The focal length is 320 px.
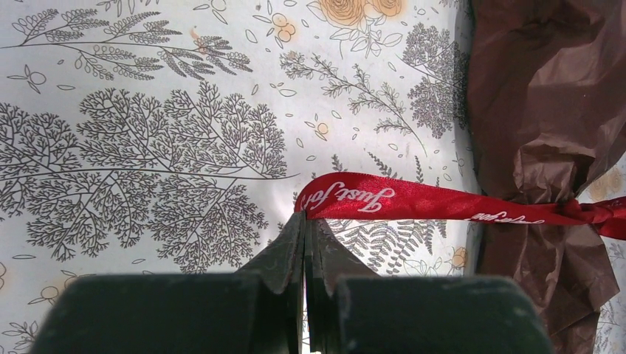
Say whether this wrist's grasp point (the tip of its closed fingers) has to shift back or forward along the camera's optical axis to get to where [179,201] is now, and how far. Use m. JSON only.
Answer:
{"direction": "forward", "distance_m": 0.020}

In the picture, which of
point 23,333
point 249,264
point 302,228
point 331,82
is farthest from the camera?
point 331,82

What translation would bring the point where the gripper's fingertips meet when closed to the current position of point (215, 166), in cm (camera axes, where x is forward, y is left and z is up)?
(2.9, 5.3, 2.7)

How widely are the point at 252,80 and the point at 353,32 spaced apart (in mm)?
84

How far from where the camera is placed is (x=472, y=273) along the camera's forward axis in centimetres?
26.7

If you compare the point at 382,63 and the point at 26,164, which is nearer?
the point at 26,164

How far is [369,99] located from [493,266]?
162 millimetres

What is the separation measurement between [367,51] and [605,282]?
10.25 inches

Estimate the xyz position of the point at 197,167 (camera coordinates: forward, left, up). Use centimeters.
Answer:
(17.4, 6.4, 0.7)

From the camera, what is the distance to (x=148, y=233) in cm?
16.3

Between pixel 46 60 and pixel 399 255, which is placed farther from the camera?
pixel 399 255

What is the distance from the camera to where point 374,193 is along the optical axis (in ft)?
0.471

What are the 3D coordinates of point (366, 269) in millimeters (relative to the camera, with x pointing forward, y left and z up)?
(79, -13, -22)

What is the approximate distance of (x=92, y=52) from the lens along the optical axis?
15.3 centimetres

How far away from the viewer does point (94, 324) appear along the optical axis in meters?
0.030

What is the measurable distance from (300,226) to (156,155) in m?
0.095

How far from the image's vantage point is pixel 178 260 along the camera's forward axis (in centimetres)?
16.9

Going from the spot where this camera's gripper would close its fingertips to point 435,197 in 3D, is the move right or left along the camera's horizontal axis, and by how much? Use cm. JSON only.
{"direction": "right", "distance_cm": 6.2}

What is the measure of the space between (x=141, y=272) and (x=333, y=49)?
0.578 ft

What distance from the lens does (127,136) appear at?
15.9 cm

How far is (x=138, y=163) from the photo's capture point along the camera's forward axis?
16.1cm

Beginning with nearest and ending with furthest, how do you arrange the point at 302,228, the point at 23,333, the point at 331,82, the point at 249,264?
1. the point at 249,264
2. the point at 302,228
3. the point at 23,333
4. the point at 331,82

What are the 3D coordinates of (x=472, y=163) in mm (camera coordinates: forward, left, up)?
(270, -134, 15)

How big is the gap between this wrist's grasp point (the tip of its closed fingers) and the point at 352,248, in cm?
7.8

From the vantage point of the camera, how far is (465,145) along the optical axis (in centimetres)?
26.6

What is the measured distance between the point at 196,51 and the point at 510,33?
22.9cm

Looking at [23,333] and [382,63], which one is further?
[382,63]
